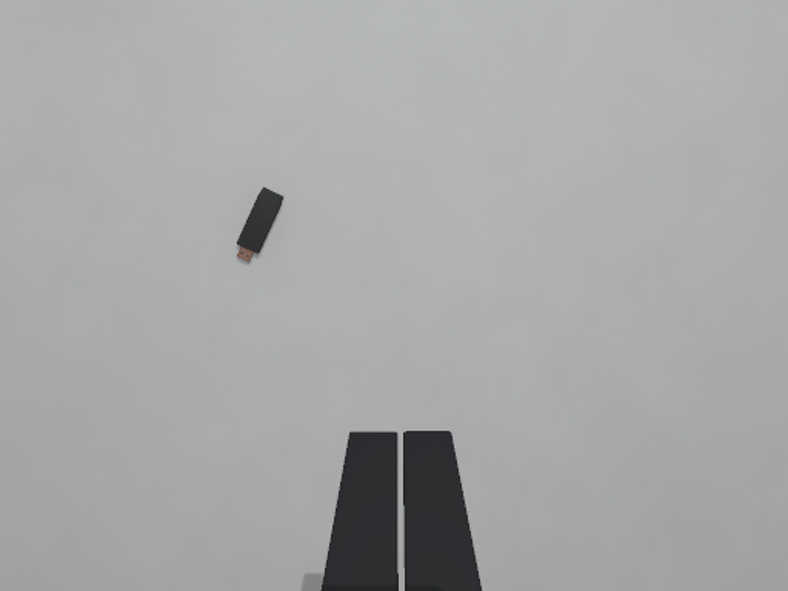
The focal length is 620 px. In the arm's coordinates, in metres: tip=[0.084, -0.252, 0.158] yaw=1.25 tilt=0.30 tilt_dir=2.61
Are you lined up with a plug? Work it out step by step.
Plug: pixel (259, 223)
Where the gripper would land: (372, 276)
Gap right in the picture ~ -0.066 m
Gap up in the picture ~ 0.033 m
Picture right, in the arm's axes = (cos(yaw), sin(yaw)) = (cos(1.25), sin(1.25)) = (0.315, 0.949)
Picture up, in the arm's axes = (-sin(yaw), cos(yaw)) = (-0.949, 0.315)
Move = gap right * picture right + gap up * picture up = -0.066 * (0.315, 0.949) + 0.033 * (-0.949, 0.315) = (-0.052, -0.052) m
Target = tip + move = (0.084, -0.252) + (-0.052, -0.052) = (0.032, -0.304) m
Distance to move = sqrt((-0.052)**2 + (-0.052)**2) = 0.074 m
Lined up (within 0.02 m)? 0.074 >= 0.02, so no
